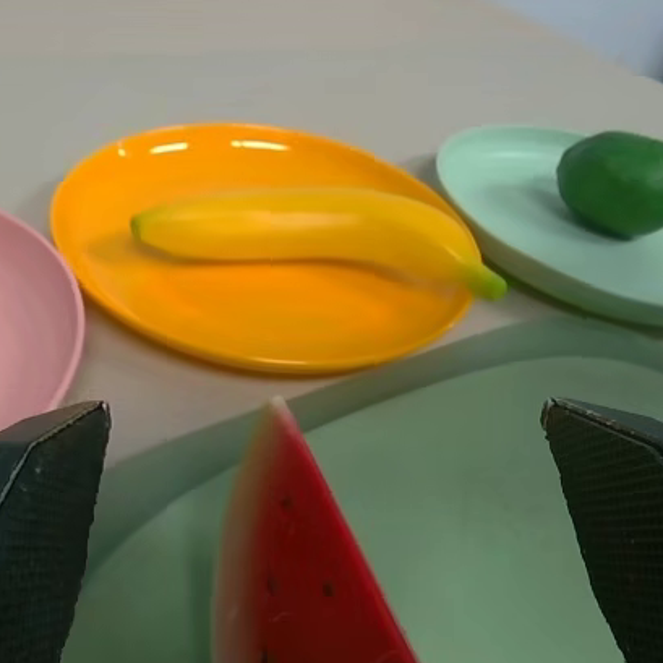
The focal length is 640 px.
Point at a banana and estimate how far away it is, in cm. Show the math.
Position in the image: (376, 229)
Endpoints: (154, 208), (474, 250)
Apparent size = √((474 - 154)² + (250 - 208)²) = 323 px
Physical size ≈ 14.0 cm
Depth = focal length × physical size / apparent size = 640 × 14.0 / 323 = 27.7 cm
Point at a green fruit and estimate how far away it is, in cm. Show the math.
Position in the image: (621, 185)
Endpoints: (597, 135), (651, 232)
Apparent size = √((651 - 597)² + (232 - 135)²) = 111 px
Physical size ≈ 6.0 cm
Depth = focal length × physical size / apparent size = 640 × 6.0 / 111 = 34.6 cm
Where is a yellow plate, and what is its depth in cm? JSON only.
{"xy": [287, 318], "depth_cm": 26.8}
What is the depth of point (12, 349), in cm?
22.7
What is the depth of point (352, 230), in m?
0.287
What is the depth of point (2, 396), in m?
0.213
